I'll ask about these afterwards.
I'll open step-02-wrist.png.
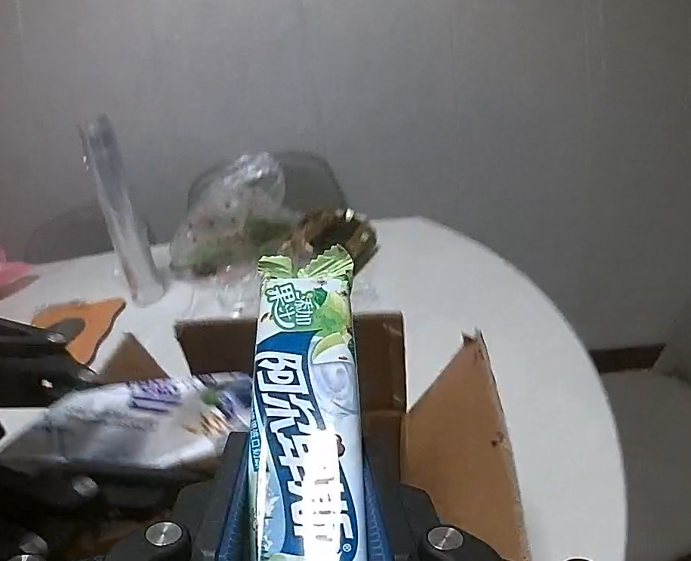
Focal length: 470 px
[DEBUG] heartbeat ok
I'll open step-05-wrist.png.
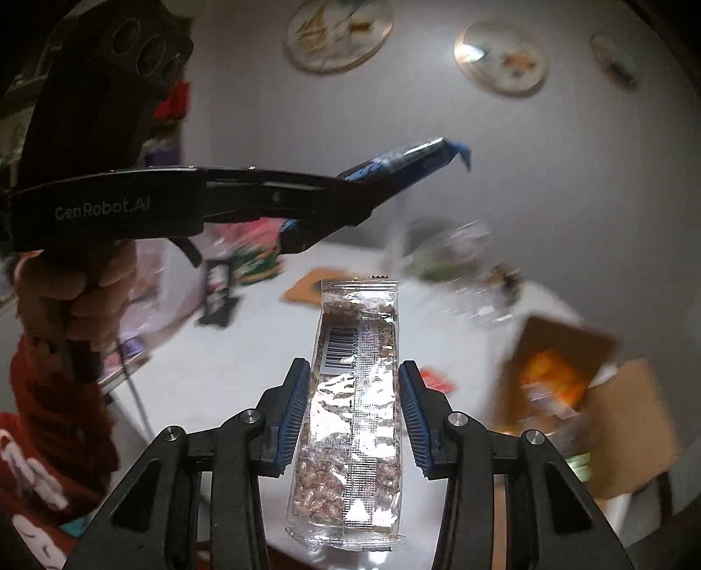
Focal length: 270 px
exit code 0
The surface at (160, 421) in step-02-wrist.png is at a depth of 138 millimeters.
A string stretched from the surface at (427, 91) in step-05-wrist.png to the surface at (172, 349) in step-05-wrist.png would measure 1233 millimeters.
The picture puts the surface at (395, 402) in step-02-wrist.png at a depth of 269 millimeters.
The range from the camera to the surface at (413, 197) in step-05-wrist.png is 1101 millimeters.
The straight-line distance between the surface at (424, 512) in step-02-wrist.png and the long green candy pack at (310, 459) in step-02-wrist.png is 31 millimeters.
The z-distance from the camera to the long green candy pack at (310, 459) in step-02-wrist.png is 104 millimeters.
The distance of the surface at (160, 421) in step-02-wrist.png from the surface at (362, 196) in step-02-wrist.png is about 1176 millimeters.
